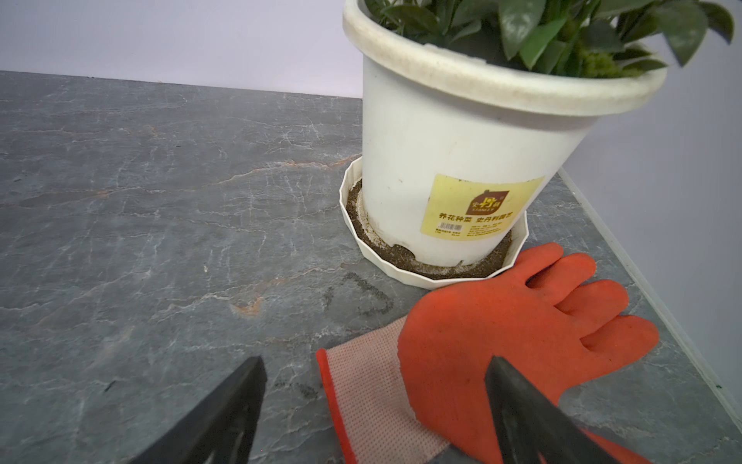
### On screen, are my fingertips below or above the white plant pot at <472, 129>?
below

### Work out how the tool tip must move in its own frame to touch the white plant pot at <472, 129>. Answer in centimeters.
right 4.4, then up 7.0, then forward 5.6

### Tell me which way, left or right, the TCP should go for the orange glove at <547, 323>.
right

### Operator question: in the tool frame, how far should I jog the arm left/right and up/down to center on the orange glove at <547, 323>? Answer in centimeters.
right 11.1, then down 4.0

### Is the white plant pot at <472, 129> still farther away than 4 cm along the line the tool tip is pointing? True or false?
true

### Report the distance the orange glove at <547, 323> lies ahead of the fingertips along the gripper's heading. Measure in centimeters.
5.8

